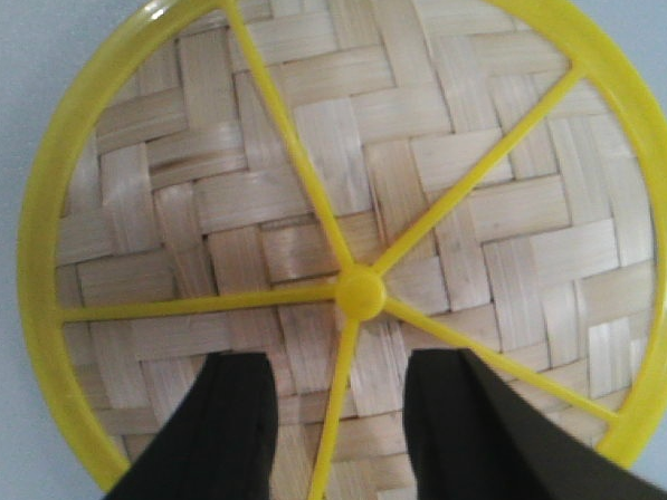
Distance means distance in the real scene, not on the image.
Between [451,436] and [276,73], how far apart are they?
11.8 cm

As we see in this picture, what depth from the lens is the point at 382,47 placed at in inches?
6.54

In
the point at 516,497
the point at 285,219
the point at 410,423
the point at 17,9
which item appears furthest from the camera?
the point at 17,9

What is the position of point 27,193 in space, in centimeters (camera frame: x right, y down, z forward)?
(-9.7, -1.8, 17.5)

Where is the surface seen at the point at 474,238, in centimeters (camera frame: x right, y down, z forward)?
(4.2, -0.3, 16.3)

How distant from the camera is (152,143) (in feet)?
0.554

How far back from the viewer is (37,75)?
19.3 centimetres

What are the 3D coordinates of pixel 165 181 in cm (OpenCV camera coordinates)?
(-5.1, -2.1, 16.7)

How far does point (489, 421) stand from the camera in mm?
89

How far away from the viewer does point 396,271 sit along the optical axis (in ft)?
0.524

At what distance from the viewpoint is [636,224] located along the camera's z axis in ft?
0.575

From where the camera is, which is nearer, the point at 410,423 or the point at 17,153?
the point at 410,423

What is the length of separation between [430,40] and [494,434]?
123mm

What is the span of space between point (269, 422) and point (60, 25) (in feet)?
0.542

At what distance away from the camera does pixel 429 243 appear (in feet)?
0.528

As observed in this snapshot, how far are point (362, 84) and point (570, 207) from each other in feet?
0.240

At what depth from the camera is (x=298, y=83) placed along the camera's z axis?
164 millimetres

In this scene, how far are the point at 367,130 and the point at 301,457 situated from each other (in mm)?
101

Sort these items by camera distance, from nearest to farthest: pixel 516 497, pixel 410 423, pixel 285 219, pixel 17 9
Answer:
pixel 516 497 < pixel 410 423 < pixel 285 219 < pixel 17 9

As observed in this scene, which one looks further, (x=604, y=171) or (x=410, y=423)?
(x=604, y=171)

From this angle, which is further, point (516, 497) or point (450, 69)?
point (450, 69)

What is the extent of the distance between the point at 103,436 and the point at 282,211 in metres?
0.096

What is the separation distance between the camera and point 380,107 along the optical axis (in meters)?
0.163
